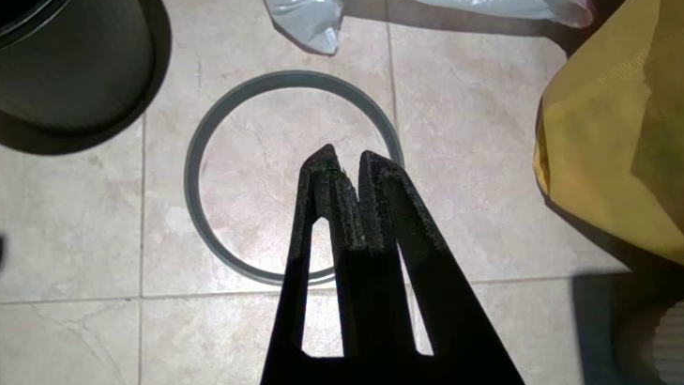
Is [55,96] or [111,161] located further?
[111,161]

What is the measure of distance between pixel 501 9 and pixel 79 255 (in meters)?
0.56

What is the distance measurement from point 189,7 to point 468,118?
376mm

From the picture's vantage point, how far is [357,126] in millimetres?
728

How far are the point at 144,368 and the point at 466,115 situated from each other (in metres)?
0.47

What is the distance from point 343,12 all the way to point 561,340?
464 millimetres

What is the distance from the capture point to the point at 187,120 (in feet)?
2.38

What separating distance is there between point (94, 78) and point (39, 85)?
0.06 meters

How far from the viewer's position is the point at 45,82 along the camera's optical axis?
0.56 meters

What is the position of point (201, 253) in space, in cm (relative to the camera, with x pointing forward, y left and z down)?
(69.0, 16.3, 6.9)

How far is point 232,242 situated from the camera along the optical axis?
694 mm

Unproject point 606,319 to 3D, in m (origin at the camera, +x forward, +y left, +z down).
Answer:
(0.689, -0.294, 0.141)

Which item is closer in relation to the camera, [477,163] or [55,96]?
[55,96]

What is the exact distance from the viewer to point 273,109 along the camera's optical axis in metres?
0.73

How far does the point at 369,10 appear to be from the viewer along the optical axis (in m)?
0.76

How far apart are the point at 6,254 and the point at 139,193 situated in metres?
0.17

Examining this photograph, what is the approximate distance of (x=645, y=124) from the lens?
563mm

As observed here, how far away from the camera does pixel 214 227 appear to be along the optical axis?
69.7 centimetres

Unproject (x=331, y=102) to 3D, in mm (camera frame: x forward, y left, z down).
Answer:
(734, 14, -109)

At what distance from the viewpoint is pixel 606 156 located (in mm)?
612
